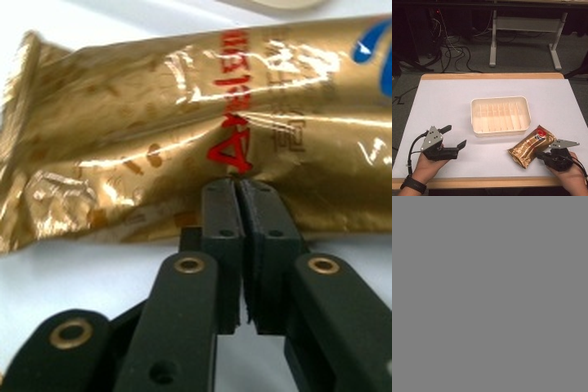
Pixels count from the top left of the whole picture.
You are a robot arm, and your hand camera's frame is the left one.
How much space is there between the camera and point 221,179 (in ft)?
0.306

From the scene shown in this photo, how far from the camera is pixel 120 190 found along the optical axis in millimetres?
90

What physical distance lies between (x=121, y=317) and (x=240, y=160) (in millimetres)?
47

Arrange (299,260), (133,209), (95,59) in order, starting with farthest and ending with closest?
(95,59) → (133,209) → (299,260)

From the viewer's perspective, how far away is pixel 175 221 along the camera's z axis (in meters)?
0.097

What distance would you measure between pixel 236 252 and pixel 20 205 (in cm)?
5.7

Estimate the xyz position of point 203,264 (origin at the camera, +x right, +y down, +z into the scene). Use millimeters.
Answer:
(1, 13, 70)

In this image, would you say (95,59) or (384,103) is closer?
(384,103)

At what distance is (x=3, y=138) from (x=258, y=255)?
78 mm

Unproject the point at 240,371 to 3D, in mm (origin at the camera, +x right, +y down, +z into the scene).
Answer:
(12, 48, 97)

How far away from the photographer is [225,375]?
3.84 inches

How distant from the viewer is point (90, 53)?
0.115m

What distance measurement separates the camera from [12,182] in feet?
0.306

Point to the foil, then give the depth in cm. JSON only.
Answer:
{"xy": [268, 123], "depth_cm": 8.6}

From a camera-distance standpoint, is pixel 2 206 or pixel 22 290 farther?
pixel 22 290

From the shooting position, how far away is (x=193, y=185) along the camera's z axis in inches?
3.62

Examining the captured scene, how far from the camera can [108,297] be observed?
0.113m

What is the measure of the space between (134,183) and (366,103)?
5.9 centimetres
